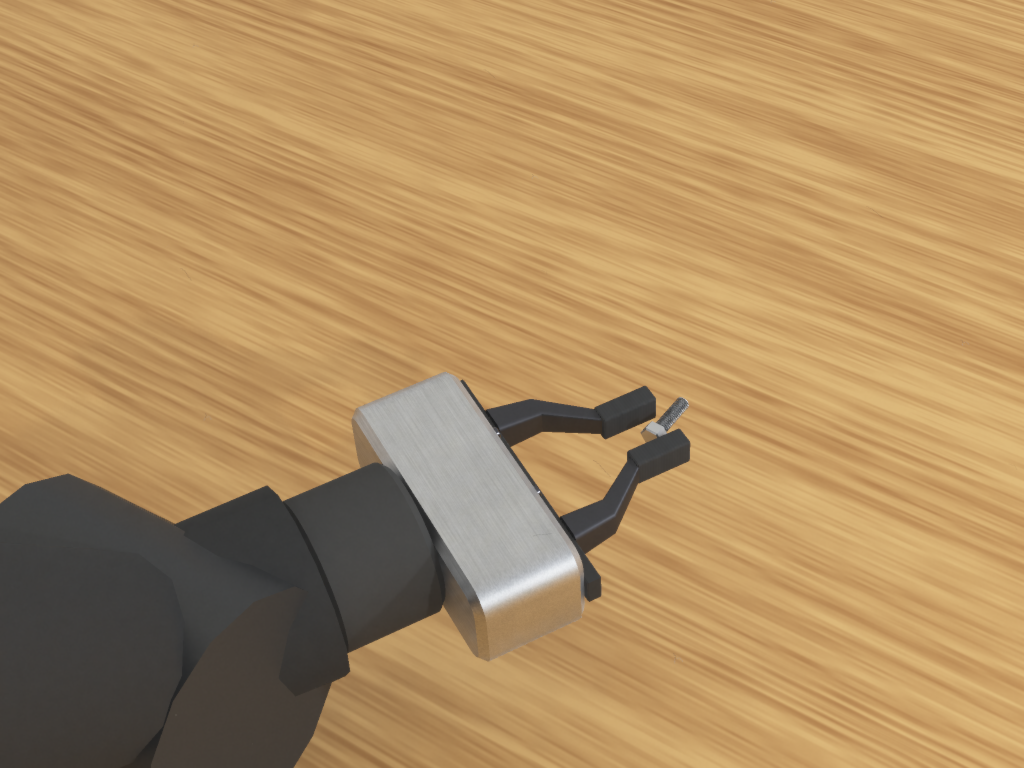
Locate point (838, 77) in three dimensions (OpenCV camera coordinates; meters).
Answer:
(0.205, -0.192, 1.172)

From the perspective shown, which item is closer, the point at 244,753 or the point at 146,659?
the point at 146,659

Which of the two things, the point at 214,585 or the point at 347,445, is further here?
the point at 347,445

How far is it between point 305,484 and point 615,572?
155 mm

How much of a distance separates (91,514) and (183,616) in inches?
2.63

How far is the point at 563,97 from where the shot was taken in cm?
115.5

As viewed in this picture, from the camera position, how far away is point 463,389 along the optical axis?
2.446 ft

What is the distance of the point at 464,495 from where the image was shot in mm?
707

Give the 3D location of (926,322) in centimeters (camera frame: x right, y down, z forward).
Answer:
(21.5, -3.2, 96.9)

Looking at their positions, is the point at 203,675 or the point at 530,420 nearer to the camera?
the point at 203,675

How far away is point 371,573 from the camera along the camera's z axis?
0.686 metres

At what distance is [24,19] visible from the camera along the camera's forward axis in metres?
1.242

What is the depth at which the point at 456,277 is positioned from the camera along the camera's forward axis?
3.295 feet

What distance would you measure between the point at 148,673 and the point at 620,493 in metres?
0.211

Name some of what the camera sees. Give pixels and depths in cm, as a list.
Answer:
- bolt (665,420): 75.2 cm

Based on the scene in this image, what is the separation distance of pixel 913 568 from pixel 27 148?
591 mm

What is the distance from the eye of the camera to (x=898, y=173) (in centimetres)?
108.3

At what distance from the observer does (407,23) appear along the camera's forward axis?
1.233 meters
